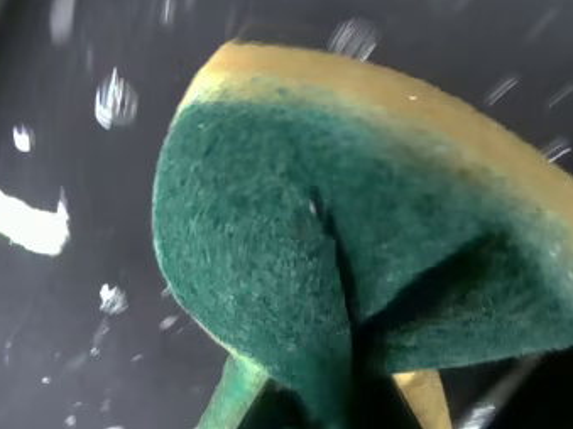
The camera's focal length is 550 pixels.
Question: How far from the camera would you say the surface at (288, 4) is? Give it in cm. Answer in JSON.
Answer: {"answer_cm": 12.3}

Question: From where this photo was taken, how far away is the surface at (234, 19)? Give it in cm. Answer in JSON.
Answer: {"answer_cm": 12.4}

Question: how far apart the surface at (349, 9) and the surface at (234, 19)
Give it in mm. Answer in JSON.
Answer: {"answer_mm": 26}

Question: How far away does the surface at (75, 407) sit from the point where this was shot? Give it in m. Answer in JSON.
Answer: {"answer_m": 0.167}

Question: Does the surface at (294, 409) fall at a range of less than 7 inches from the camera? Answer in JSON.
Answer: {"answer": true}

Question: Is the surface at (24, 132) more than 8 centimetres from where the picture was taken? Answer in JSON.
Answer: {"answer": true}

